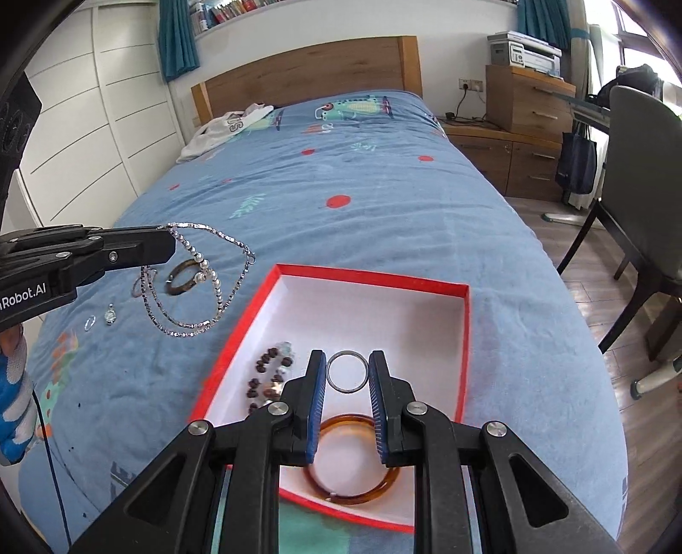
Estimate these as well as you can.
Operator: What's the camera depth reading for the surface at 400,235? Tell me briefly.
Robot: Depth: 13.7 in.
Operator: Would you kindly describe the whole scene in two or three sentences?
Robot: The view is of a bedroom, with a bed covered in a blue patterned sheet and a wooden headboard at the far end. Two black grippers are handling jewellery around an open white box with a red rim. White cupboard doors are on the left, and wooden drawers and a grey chair are on the right.
Operator: Which one's further back, the headboard at 306,77 or the surface at 194,274? Tell me briefly.
Robot: That would be the headboard at 306,77.
Operator: Is the white garment at 225,128 more in the foreground than the red box at 371,279? (yes/no)
Robot: no
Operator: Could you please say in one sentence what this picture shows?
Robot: A gripper holds a silver-coloured ring above an open box of jewellery on a bed, while another gripper holds a sparkly beaded strand.
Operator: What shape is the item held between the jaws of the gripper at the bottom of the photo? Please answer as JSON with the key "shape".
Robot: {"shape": "ring"}
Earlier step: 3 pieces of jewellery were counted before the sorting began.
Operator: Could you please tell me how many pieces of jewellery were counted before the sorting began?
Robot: The count before the sorting began was 3 pieces of jewellery.
